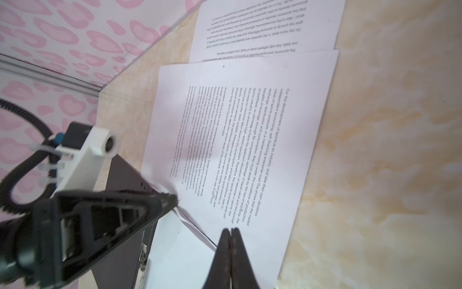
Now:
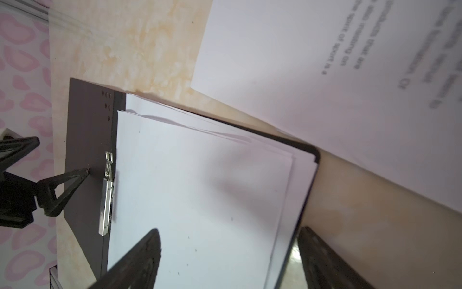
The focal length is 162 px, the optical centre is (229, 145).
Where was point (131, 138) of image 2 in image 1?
[161, 238]
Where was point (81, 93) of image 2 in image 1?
[121, 174]
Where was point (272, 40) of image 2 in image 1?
[263, 223]
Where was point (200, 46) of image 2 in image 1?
[217, 198]
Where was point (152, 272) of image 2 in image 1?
on the gripper
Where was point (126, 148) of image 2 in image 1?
[156, 243]
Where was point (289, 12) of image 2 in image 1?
[273, 211]
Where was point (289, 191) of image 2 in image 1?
out of view
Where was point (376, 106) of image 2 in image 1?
out of view
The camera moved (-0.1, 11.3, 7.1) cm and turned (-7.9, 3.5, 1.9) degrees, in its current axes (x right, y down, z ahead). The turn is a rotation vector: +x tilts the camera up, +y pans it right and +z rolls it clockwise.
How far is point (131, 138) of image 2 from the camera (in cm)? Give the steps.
Same point in image 1: (161, 238)
Lens distortion: small, but non-square pixels can throw off triangulation
Estimated depth ~ 19.4 cm
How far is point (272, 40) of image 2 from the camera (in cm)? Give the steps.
Same point in image 1: (263, 223)
Lens distortion: small, but non-square pixels can throw off triangulation
Estimated depth ~ 10.3 cm
